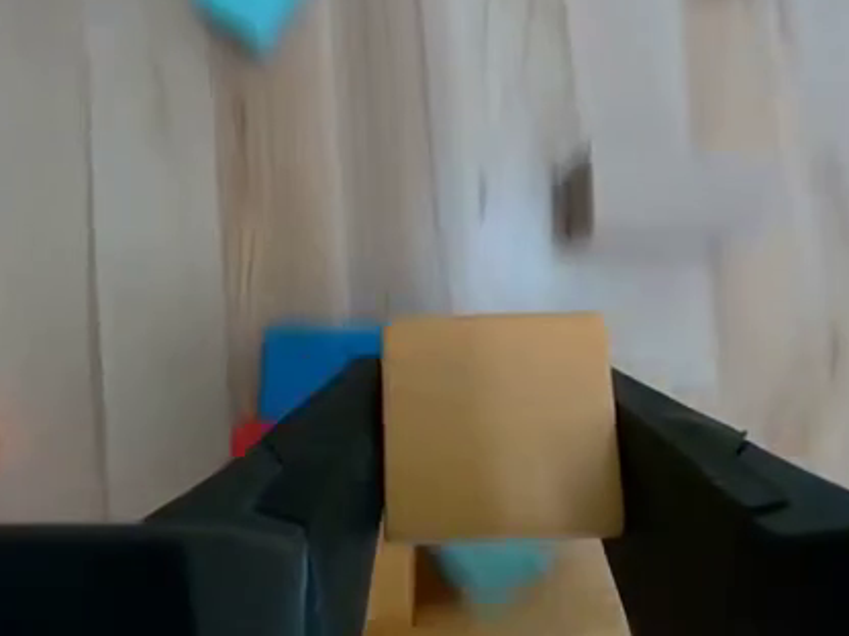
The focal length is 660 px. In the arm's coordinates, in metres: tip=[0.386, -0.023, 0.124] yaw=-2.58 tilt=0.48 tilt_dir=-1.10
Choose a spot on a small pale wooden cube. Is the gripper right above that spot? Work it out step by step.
Small pale wooden cube: pixel (496, 380)
Going straight down, the gripper lands at: (482, 384)
Gap right in the image ≈ -0.001 m
Gap up in the image ≈ 0.002 m
Image right, in the arm's axes = (cos(yaw), sin(yaw)) = (cos(-2.58), sin(-2.58)) = (-0.846, -0.533)
Image up, in the arm's axes = (-sin(yaw), cos(yaw)) = (0.533, -0.846)
Move = gap right × image right + gap up × image up = -0.001 × (-0.846, -0.533) + 0.002 × (0.533, -0.846) = (0.002, -0.001) m
New position = tip + move = (0.386, -0.023) + (0.002, -0.001) = (0.388, -0.024) m
Length of the move = √(0.002² + (-0.001)²) = 0.002 m
Lined up (within 0.02 m)? 0.002 < 0.02, so yes
